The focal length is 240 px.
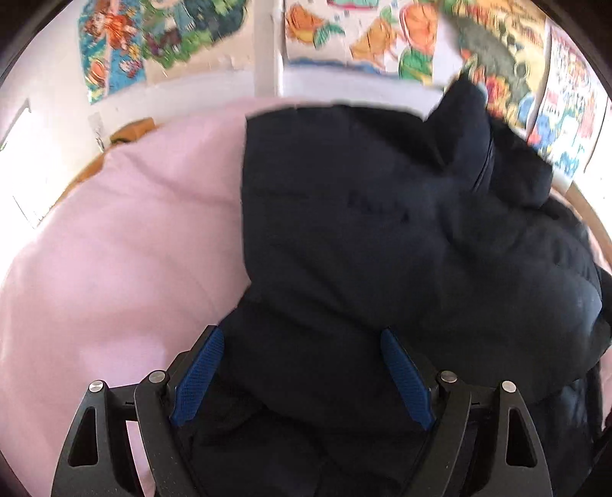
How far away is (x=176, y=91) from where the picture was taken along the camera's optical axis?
35.0 cm

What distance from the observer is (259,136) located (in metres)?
0.179

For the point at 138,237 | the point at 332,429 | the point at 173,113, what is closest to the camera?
the point at 332,429

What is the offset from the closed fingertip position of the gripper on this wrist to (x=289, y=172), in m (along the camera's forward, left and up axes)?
(0.031, 0.007, 0.098)

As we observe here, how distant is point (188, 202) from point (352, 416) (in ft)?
0.683

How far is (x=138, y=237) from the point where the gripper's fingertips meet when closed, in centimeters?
14.8

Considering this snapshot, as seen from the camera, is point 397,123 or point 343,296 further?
point 397,123

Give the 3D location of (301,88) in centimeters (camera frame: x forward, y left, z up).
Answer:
(34.4, -0.3, 31.1)

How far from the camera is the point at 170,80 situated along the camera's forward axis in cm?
32.7

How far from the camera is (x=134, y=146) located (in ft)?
0.744

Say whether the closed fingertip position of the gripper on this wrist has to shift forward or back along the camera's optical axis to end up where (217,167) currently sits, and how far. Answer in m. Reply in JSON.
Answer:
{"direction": "forward", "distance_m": 0.085}

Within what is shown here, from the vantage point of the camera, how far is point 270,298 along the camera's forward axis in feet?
0.405

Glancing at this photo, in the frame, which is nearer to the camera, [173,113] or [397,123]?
[397,123]

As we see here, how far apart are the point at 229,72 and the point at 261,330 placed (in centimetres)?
45.5

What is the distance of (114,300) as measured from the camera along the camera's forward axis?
0.424ft

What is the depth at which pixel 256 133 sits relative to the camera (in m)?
0.181

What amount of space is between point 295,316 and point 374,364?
0.161 feet

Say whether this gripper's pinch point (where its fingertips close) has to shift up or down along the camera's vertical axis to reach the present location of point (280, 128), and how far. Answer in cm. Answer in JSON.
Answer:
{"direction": "up", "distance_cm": 14.9}

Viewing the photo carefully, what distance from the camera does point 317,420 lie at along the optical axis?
99mm

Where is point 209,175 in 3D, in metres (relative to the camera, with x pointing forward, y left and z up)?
(0.211, 0.090, 0.085)

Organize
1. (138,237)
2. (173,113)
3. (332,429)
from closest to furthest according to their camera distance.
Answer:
(332,429) → (138,237) → (173,113)

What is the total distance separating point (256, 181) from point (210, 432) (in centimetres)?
16.3

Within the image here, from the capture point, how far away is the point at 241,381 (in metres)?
0.107

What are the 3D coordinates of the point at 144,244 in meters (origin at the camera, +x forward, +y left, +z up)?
(0.161, 0.125, 0.013)

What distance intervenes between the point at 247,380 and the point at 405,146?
22.1 cm

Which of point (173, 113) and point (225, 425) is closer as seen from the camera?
point (225, 425)

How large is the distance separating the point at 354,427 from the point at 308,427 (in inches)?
0.94
